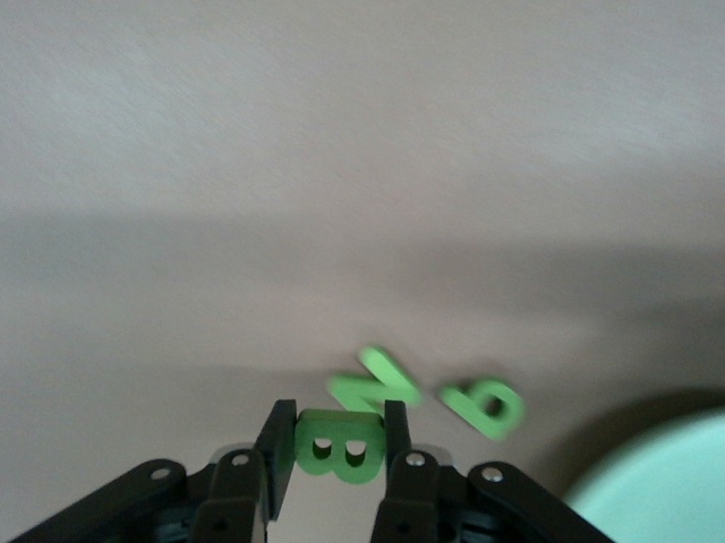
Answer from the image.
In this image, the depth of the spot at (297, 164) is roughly 7.2in.
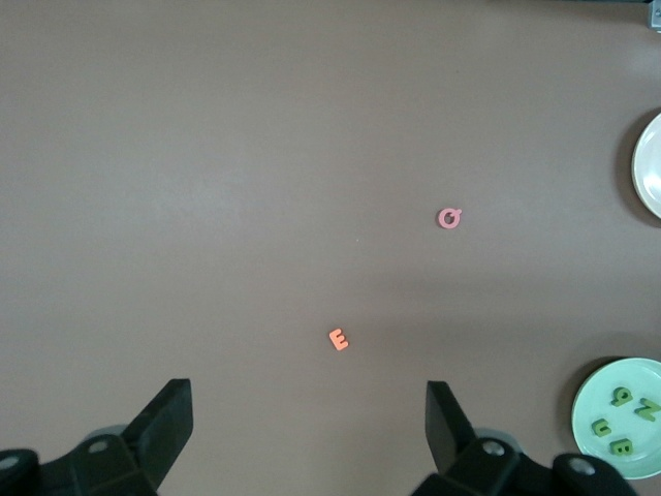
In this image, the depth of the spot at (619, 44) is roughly 25.0in.
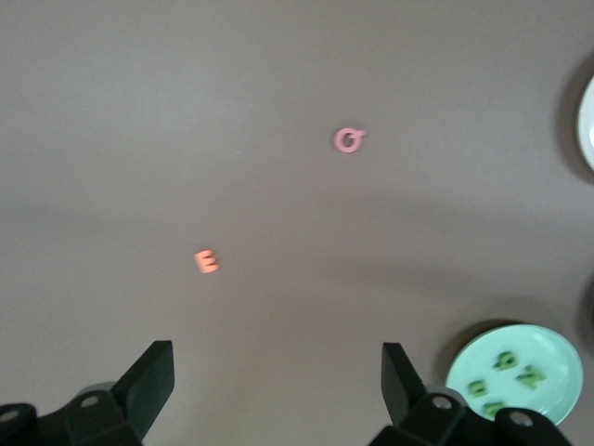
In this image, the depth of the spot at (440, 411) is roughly 4.0in.
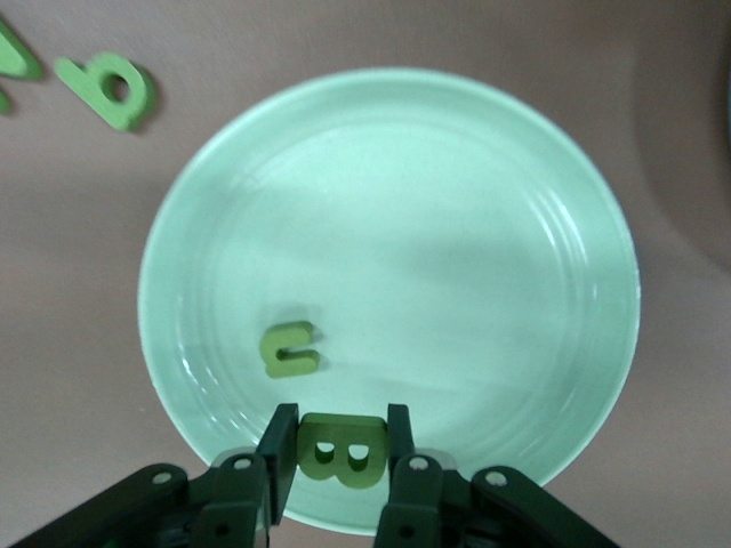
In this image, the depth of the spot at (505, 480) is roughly 4.2in.
